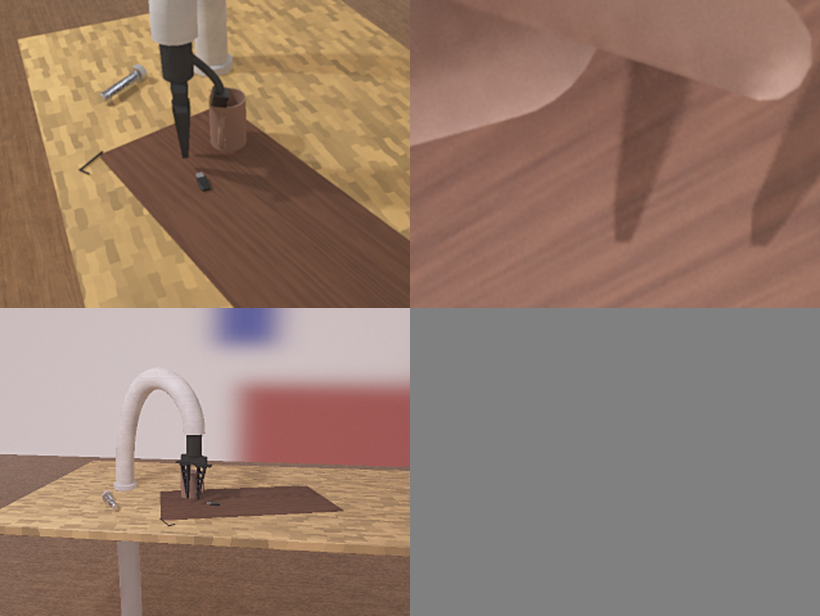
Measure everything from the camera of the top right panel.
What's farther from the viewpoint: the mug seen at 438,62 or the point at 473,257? The point at 473,257 is the farther one.
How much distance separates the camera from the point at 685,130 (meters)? The depth is 0.115 m.
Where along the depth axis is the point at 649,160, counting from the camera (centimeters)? Roughly 11.8 cm.
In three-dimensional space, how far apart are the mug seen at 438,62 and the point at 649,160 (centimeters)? Roughly 7.7 cm in a straight line.
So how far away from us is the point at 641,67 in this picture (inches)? The point at 641,67 sits about 4.5 in away.
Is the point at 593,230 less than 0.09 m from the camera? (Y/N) N
